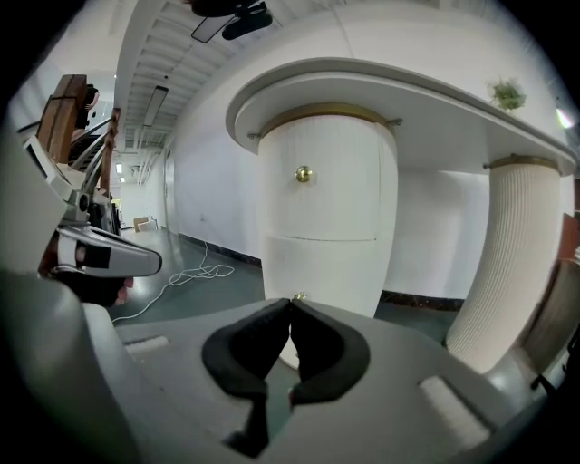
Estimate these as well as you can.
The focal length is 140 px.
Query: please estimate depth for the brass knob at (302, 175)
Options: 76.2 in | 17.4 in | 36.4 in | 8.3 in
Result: 8.3 in
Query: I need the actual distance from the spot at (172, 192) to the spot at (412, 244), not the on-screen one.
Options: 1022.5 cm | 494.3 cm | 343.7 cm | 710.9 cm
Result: 343.7 cm
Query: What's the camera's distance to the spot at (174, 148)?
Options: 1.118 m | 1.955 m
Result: 1.955 m
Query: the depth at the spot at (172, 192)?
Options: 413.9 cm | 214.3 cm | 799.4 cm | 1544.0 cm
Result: 214.3 cm
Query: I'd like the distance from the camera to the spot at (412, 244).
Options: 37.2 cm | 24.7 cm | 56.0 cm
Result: 56.0 cm
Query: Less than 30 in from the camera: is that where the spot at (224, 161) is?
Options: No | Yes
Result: No
